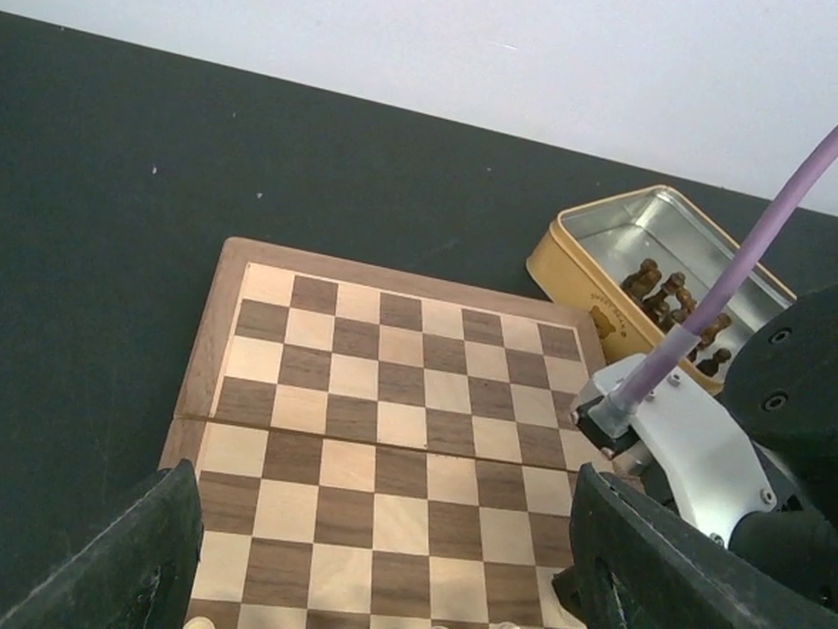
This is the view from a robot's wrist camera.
> Could you estimate how far the board at pixel (377, 436) is from the camera? Tell me briefly.
I'd say 32.5 centimetres.
> What's the left-right separation from the fingertips to the board at pixel (377, 436)? Tell me briefly.
Maybe 0.7 centimetres left.
